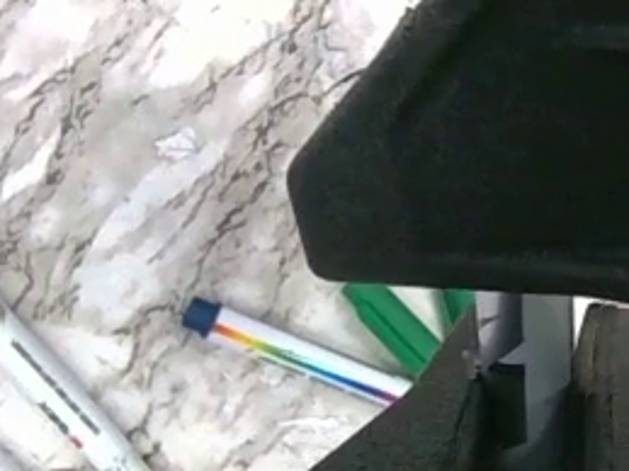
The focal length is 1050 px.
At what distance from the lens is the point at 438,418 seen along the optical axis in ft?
0.33

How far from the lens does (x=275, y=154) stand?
1.032 ft

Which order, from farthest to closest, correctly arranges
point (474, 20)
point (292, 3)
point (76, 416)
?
point (292, 3), point (76, 416), point (474, 20)

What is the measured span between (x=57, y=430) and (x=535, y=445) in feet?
0.72

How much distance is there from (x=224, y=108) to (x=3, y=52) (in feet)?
0.18

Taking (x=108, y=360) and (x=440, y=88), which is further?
(x=108, y=360)

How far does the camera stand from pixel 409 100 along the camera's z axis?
91mm

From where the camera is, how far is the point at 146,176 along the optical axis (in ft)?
1.01

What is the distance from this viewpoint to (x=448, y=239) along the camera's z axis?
0.320 feet

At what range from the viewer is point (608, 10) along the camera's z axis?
78 mm

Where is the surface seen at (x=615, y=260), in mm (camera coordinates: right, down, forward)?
(26, 2, 90)

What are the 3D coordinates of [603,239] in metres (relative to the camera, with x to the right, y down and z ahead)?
(0.025, 0.000, 0.090)

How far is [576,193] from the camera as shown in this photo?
8.9 centimetres

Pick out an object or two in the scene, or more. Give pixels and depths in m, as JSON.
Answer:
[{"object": "grey pen", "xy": [530, 416], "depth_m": 0.100}]

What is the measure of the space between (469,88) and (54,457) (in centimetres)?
23.2

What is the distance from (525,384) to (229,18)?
0.23m

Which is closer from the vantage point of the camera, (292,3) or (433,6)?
(433,6)

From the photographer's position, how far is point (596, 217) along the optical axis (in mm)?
89
